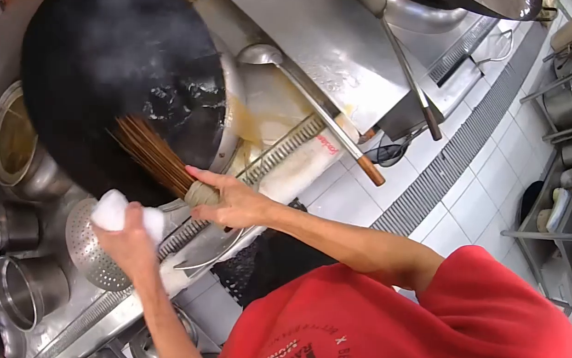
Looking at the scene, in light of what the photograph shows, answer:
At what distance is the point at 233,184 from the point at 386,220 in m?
1.28

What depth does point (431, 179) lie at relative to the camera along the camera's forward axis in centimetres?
146.9

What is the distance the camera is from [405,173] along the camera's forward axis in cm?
144.4

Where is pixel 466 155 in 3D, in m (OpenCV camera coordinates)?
(1.114, -0.120, 1.482)

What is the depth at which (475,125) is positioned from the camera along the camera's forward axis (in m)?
1.47

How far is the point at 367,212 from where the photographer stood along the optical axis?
1.48 metres

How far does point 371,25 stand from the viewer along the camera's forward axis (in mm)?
704

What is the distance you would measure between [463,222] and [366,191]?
2.084ft

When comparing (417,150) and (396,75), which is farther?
(417,150)

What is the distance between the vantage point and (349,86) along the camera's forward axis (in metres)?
0.68

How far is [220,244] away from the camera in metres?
0.64

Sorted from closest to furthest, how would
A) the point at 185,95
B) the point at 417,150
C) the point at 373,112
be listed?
the point at 185,95
the point at 373,112
the point at 417,150

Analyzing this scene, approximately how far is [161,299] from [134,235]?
0.299 ft

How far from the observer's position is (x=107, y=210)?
314 millimetres

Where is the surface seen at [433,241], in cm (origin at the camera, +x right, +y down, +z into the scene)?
(81.8, 36.2, 139.9)

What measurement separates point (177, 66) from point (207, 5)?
13.95 inches

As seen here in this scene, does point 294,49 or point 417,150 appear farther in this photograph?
point 417,150

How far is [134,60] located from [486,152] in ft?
6.10

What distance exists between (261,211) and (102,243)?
0.23 meters

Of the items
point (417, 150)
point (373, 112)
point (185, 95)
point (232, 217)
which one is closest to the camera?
point (232, 217)

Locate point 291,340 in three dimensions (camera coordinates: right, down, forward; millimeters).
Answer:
(7, 194, 299)

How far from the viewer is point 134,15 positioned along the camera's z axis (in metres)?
0.42
